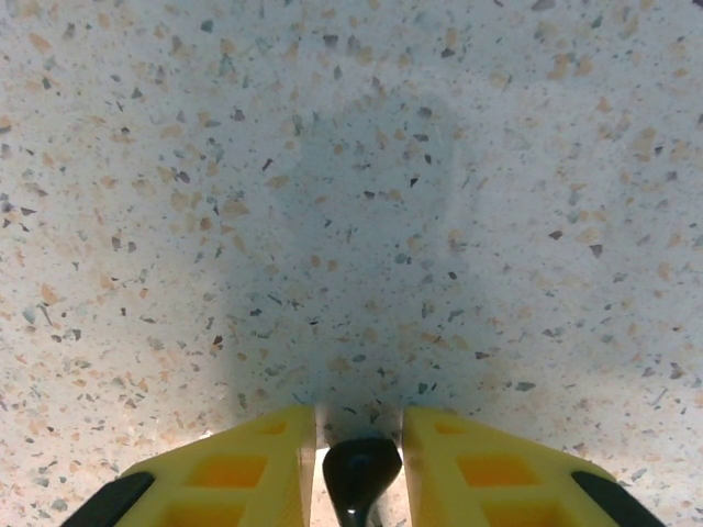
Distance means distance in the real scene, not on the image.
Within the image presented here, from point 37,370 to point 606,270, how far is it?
0.121 m

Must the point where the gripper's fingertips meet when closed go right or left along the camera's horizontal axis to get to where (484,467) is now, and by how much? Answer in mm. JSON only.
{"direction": "right", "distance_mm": 20}

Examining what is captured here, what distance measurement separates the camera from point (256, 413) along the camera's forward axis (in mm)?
94

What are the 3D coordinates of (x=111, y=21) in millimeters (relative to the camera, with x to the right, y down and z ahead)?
(-43, -44, 76)

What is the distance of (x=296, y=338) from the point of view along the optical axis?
0.089 meters

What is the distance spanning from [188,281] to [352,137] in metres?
0.043

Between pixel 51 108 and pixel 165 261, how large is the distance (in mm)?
35

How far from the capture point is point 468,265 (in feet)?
0.275

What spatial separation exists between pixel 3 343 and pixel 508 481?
10.5cm

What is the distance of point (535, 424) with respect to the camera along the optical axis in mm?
91

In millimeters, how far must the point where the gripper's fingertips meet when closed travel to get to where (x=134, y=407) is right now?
50

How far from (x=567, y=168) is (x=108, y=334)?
0.321ft

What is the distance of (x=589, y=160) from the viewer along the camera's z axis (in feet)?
0.257

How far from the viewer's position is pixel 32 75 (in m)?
0.079

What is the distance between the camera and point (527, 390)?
90 millimetres

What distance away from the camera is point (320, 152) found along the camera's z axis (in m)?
0.080

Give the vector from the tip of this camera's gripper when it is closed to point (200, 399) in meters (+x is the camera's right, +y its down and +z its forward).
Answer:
(-0.035, -0.006, 0.000)

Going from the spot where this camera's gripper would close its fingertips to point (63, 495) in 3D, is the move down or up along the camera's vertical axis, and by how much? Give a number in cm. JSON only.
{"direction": "down", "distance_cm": 2.0}

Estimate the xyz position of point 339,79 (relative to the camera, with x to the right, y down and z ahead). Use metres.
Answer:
(-0.002, -0.034, 0.077)

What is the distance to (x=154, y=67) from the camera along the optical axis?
0.255 ft

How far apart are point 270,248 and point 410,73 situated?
0.041 metres

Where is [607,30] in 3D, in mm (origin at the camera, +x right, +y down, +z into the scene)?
(44, -41, 73)
